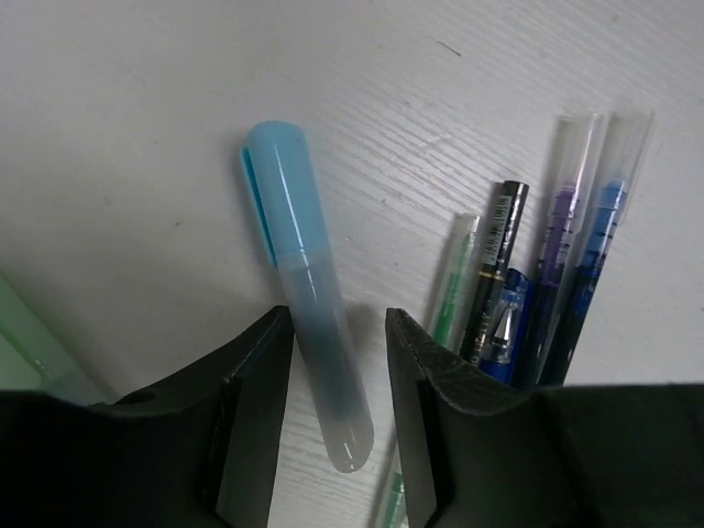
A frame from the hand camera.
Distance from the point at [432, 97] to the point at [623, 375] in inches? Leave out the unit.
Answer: 5.5
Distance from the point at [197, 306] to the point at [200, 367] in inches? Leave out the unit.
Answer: 2.4
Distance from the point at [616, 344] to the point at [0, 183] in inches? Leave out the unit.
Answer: 9.1
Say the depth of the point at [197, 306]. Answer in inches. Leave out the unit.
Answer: 5.8
